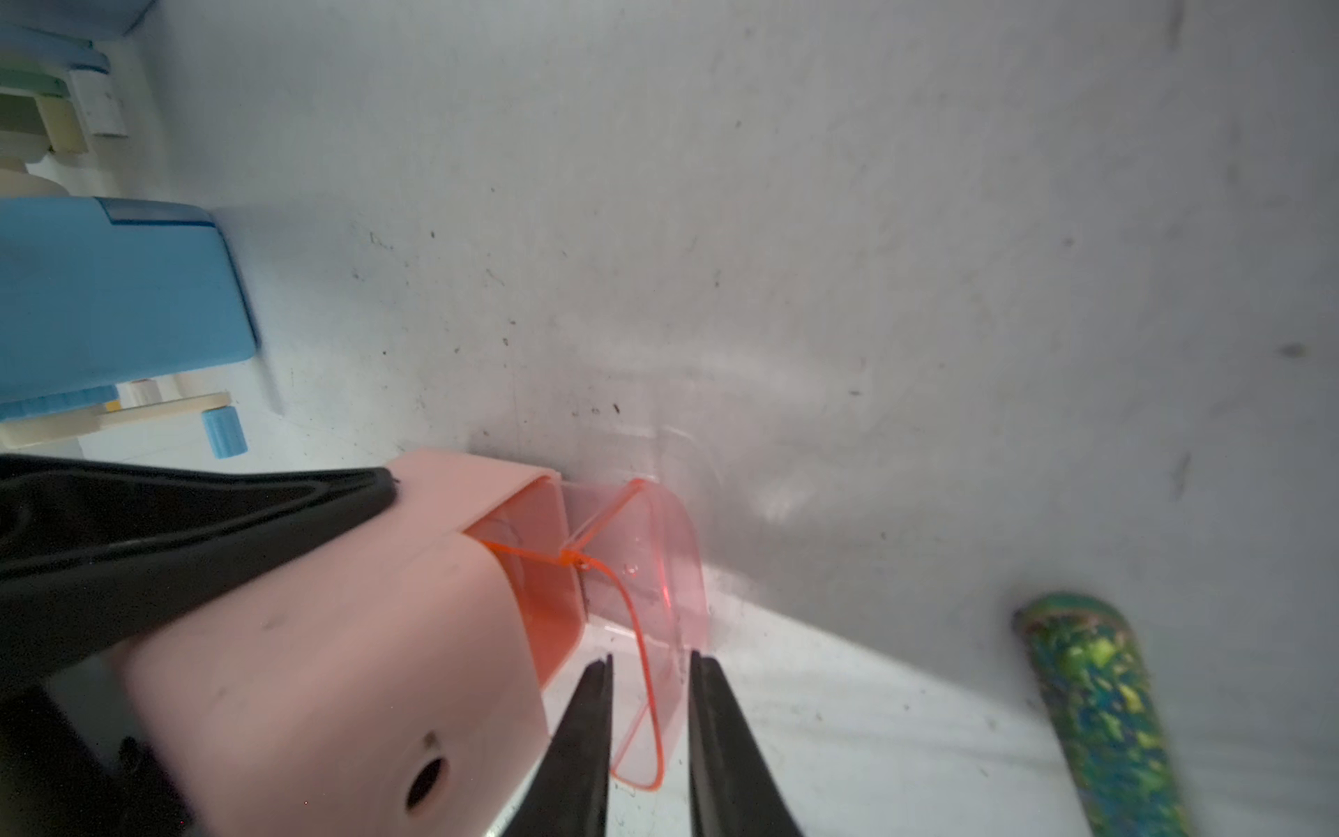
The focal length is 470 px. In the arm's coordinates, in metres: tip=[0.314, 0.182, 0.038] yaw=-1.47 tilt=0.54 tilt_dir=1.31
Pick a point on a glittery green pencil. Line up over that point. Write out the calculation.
Glittery green pencil: at (1076, 635)
Going straight down, the gripper lands at: (703, 612)
Offset right in the picture ~ 0.065 m
Offset up in the picture ~ 0.024 m (as if seen from straight overhead; perspective puts the point's pixel below the landing spot)
Picture right, in the arm's axes = (cos(yaw), sin(yaw)) = (cos(-1.47), sin(-1.47)) = (0.101, -0.995)
Picture up, in the arm's axes = (-sin(yaw), cos(yaw)) = (0.995, 0.101)
Move = offset right * picture right + offset up * picture up = 0.065 * (0.101, -0.995) + 0.024 * (0.995, 0.101) = (0.030, -0.062) m
New position = tip + move = (0.314, 0.182) + (0.030, -0.062) = (0.344, 0.120) m
Distance to move = sqrt(0.030**2 + (-0.062)**2) = 0.069 m
Lined up to begin with (within 0.02 m)? 0.069 >= 0.02, so no
